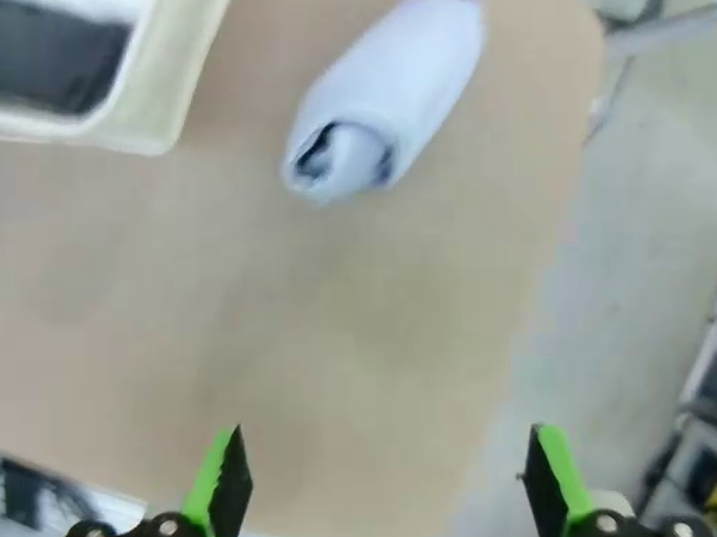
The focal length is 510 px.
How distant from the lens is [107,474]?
42.1cm

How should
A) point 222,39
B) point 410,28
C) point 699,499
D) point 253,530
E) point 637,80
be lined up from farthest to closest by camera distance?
1. point 699,499
2. point 637,80
3. point 253,530
4. point 222,39
5. point 410,28

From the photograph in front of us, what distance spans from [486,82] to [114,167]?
0.31 meters

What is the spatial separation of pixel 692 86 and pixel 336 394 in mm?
1603

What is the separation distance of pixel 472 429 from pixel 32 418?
16.62 inches

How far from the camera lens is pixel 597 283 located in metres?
1.40

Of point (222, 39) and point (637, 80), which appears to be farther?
point (637, 80)

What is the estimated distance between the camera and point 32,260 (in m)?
0.38

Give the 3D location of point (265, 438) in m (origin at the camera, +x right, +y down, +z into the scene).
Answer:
(-0.083, 0.150, 0.431)

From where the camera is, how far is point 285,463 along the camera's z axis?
43.7 cm

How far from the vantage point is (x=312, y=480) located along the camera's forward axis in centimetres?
44.3

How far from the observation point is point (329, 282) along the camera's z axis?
0.41 metres

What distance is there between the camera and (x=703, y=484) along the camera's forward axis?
142.2 centimetres

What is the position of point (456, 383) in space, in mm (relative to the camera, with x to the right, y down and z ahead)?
(88, 103, 443)

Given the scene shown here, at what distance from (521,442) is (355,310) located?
1261 mm

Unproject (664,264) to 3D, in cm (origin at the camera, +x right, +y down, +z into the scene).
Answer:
(97.0, -2.6, 142.0)

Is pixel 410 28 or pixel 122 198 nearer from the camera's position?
pixel 410 28

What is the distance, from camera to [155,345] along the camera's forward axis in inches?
15.93

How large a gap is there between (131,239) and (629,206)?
4.625 feet

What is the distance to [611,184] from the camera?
1356mm

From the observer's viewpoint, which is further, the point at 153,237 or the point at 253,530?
the point at 253,530

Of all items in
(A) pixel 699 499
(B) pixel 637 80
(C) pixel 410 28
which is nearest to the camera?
(C) pixel 410 28

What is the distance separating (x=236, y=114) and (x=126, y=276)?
6.25 inches
